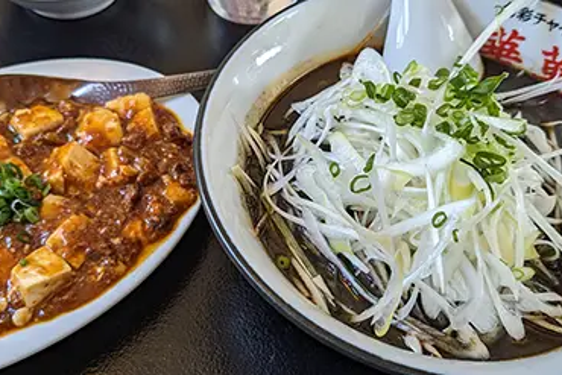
Q1. In this picture, how far from the camera is the chopped green onion garnish @ (3, 195)?
A1. Around 56.8 cm

Q2. Roughly how far is the spoon handle @ (145, 87) from the chopped green onion garnish @ (3, 195) in the actual scene?
A2. Around 10.4 cm

